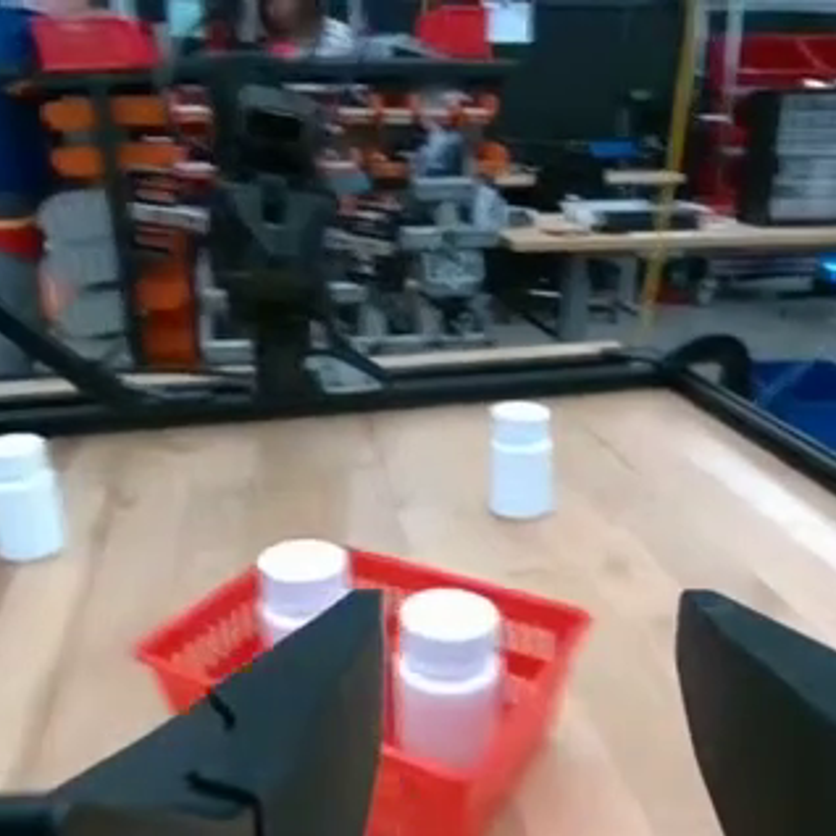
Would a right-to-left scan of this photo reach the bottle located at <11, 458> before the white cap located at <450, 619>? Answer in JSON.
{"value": "no"}
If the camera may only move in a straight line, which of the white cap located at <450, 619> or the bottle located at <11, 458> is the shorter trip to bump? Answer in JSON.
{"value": "the white cap"}
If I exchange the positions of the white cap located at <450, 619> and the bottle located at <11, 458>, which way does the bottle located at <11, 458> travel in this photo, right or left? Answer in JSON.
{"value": "right"}
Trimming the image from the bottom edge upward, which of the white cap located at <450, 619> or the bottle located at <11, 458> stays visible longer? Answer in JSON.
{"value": "the bottle"}
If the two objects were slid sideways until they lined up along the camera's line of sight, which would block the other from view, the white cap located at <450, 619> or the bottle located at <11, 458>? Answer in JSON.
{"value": "the white cap"}
